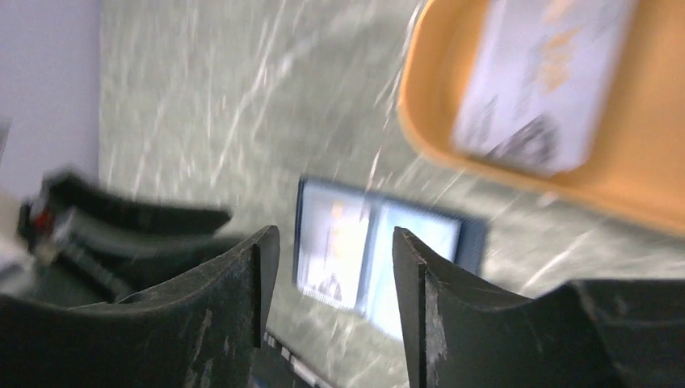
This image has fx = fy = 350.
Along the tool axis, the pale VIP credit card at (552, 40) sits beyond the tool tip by 85 millimeters.
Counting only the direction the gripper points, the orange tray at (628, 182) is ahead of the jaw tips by 37 millimeters.
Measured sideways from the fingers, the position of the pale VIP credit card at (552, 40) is 105 millimeters right.
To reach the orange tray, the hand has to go right.
